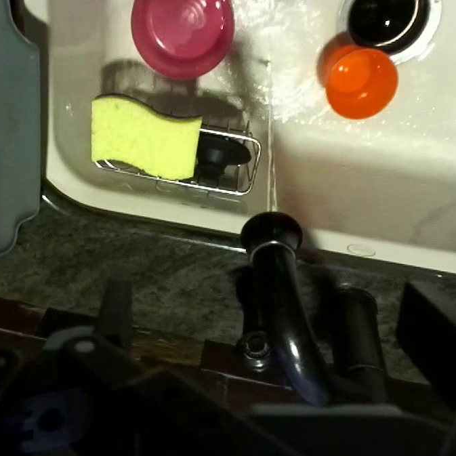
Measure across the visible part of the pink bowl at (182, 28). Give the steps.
Actual size ≈ 11.8 cm
Edges: (133, 39), (232, 39)
Size in pixels = 232 − 133 = 99 px
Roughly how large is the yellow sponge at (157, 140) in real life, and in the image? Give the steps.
Actual size ≈ 11.3 cm
Edges: (91, 124), (196, 150)
Size in pixels = √((196 − 91)² + (150 − 124)²) = 108 px
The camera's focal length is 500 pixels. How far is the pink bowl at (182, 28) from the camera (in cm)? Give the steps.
Depth = focal length × actual size / size in pixels = 500 × 11.8 / 99 = 59.6 cm
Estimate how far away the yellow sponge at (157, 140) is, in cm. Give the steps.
Depth = focal length × actual size / size in pixels = 500 × 11.3 / 108 = 52.3 cm
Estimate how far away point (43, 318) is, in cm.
60.1
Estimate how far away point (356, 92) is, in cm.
55.6
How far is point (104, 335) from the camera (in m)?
0.126
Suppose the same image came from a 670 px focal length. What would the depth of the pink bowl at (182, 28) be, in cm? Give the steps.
Depth = focal length × actual size / size in pixels = 670 × 11.8 / 99 = 79.9 cm
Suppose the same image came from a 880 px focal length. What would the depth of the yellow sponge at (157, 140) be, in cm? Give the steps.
Depth = focal length × actual size / size in pixels = 880 × 11.3 / 108 = 92.1 cm
